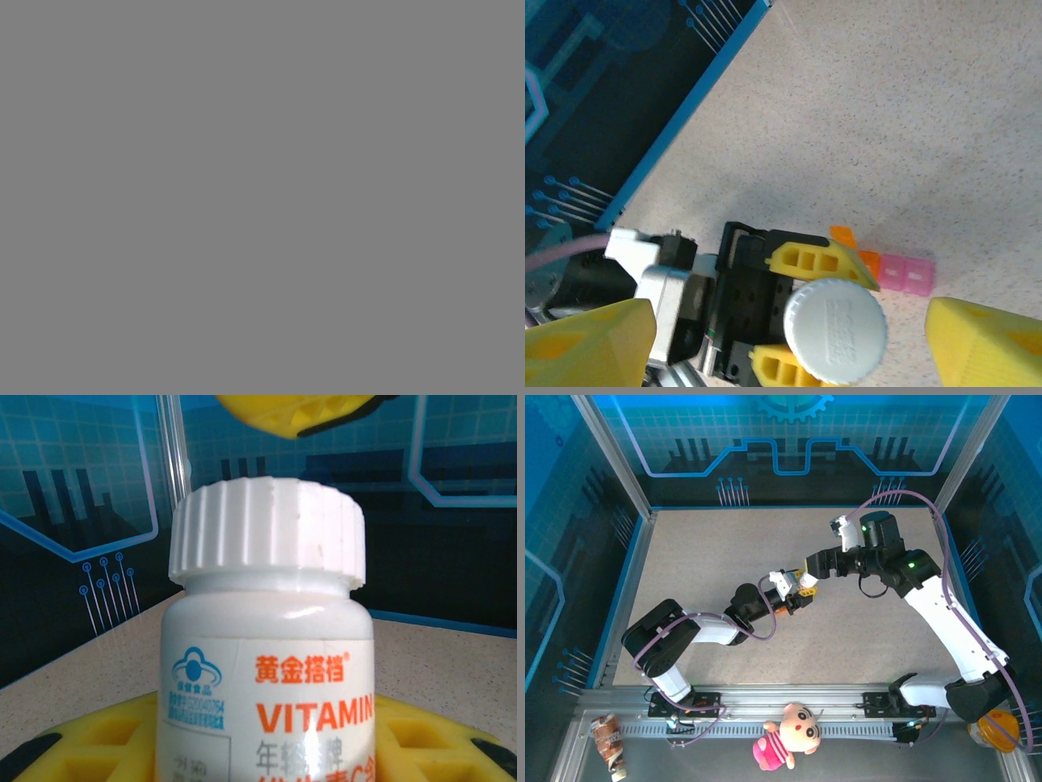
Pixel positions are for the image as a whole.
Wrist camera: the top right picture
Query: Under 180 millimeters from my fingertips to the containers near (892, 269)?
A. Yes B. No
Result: B.
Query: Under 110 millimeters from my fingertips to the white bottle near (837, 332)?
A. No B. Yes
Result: B.
